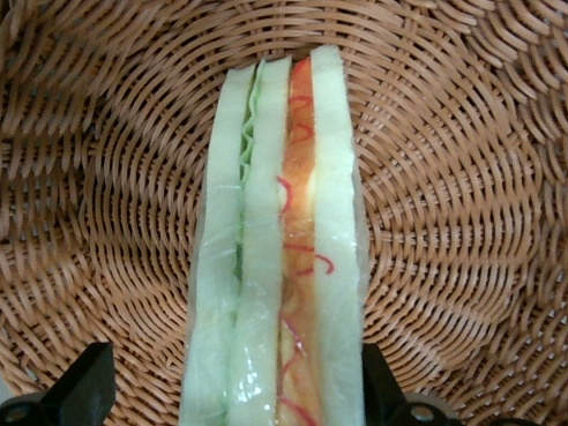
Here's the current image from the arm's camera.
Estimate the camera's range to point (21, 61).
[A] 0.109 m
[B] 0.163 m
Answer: B
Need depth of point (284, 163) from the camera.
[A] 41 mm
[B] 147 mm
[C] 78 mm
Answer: B
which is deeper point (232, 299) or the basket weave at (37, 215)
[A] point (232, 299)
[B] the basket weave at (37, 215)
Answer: B
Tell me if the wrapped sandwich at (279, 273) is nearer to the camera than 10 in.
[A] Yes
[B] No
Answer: A
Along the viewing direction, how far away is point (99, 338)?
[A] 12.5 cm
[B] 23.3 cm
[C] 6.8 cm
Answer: B
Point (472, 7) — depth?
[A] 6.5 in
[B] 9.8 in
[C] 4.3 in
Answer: A
